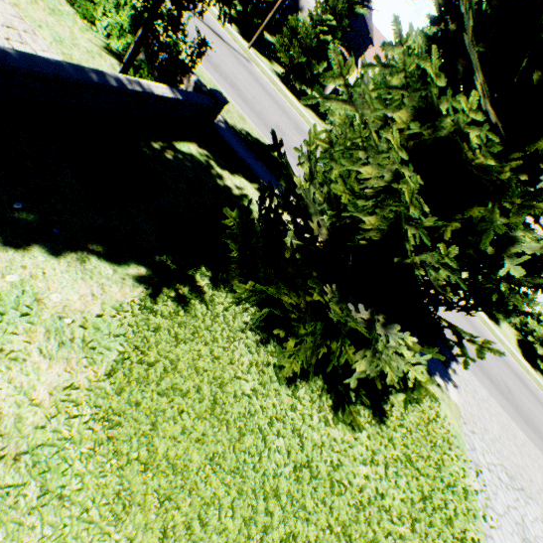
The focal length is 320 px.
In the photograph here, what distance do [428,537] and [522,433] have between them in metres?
10.0

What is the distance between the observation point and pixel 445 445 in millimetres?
7316

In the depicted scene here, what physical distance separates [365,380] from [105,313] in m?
4.44

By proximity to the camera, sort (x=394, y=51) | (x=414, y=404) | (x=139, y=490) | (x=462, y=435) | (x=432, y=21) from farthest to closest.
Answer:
(x=462, y=435) > (x=414, y=404) > (x=394, y=51) > (x=432, y=21) > (x=139, y=490)

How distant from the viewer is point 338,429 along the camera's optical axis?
17.3 ft

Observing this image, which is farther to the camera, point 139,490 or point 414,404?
point 414,404

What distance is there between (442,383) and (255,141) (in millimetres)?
9654

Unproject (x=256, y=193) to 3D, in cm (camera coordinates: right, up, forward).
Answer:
(-39, 216, 858)

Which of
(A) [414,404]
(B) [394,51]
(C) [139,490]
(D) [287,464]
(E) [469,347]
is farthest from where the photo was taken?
(E) [469,347]

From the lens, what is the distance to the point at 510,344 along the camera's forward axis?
22.6m

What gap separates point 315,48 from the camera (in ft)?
71.4

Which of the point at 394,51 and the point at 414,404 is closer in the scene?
the point at 394,51

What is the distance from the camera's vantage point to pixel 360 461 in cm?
517

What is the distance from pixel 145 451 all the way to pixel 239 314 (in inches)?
94.3

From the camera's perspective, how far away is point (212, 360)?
4376 millimetres

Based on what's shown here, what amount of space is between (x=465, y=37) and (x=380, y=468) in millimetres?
6067

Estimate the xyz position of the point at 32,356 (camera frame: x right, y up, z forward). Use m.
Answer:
(-2.23, -0.79, 3.08)

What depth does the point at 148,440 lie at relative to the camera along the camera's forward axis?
3.28 m

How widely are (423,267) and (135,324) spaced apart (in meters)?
3.73

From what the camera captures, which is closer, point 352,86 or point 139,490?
point 139,490

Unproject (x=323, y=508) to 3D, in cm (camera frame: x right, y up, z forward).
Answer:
(67, -304, 419)

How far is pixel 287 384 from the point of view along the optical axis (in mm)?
5088

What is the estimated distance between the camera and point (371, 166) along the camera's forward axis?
362 centimetres
